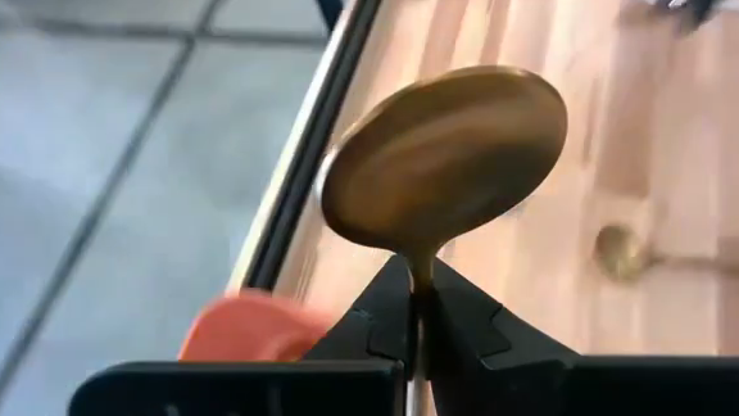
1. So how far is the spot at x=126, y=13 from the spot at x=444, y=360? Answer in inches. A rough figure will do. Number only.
106
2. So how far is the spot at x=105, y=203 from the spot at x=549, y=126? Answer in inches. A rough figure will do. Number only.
77
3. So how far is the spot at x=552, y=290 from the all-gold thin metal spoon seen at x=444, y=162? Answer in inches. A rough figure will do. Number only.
10
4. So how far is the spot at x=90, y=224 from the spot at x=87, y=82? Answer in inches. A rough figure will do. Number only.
32
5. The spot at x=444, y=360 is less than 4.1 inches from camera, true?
Yes
